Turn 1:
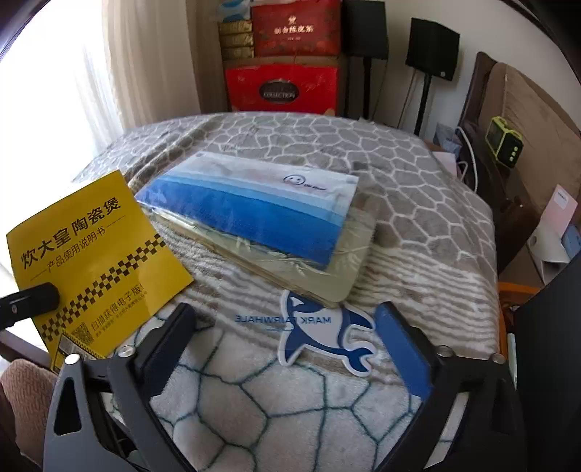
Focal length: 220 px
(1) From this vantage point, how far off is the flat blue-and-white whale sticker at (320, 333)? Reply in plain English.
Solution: The depth is 104 mm.
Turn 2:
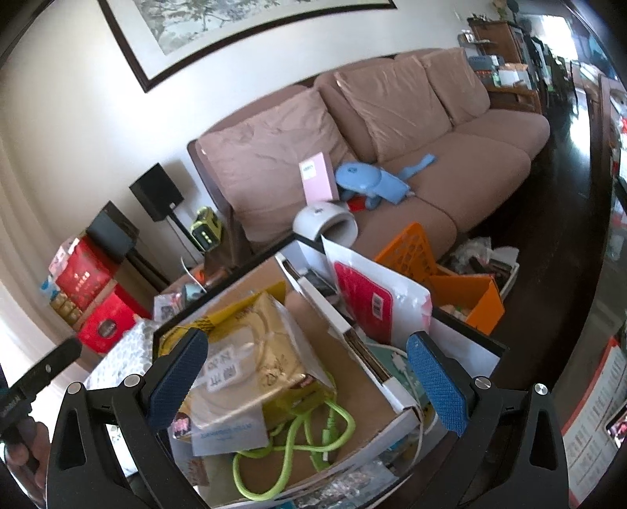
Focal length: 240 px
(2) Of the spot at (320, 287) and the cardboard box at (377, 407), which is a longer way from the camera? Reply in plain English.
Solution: It's the spot at (320, 287).
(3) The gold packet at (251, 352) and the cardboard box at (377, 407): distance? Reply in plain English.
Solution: Somewhere around 112 mm.
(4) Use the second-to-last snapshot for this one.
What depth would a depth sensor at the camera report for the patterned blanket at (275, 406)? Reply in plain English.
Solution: I'd estimate 80 mm.
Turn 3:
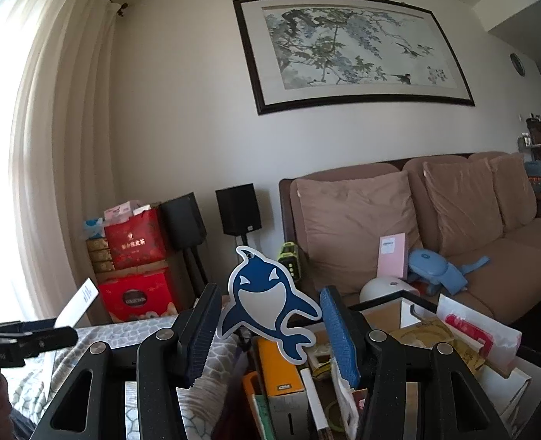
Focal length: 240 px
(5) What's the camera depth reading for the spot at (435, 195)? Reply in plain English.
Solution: The camera is 974 mm from the spot at (435, 195).
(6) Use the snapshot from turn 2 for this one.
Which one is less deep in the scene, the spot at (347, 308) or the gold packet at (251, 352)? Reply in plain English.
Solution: That's the gold packet at (251, 352).
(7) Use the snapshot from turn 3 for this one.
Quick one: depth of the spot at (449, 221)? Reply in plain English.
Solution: I'd estimate 921 mm.
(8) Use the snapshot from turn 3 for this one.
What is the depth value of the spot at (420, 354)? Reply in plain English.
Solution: Around 60 mm.
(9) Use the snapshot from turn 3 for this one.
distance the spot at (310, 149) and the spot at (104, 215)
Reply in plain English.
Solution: Around 1066 mm.
